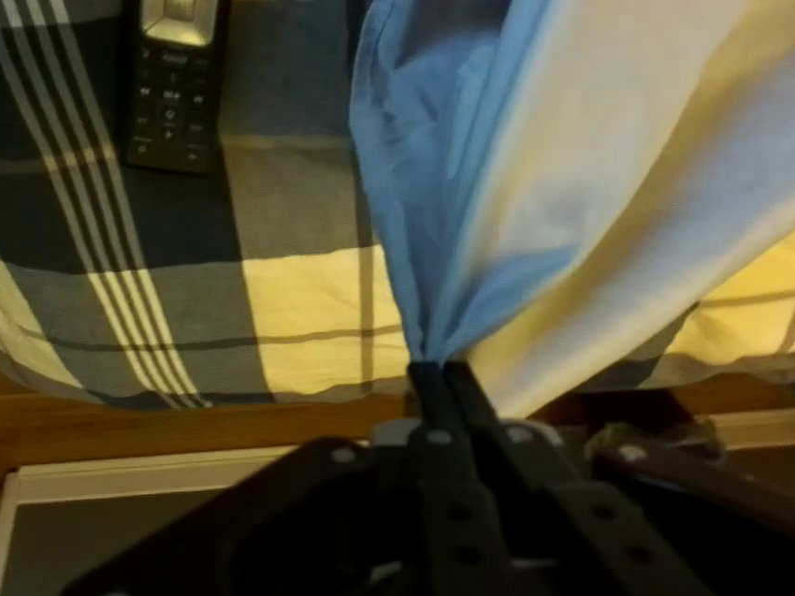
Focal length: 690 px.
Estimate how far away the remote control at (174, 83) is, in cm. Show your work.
True span ≈ 4.2 cm
Edge pixels: (132, 80), (218, 88)
Apparent span = sqrt((218 - 132)^2 + (88 - 80)^2) = 86 px
Distance = focal length * true span / apparent span = 690 * 4.2 / 86 = 33.7 cm
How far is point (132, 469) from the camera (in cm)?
177.7
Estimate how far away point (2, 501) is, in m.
1.721
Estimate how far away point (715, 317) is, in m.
0.495
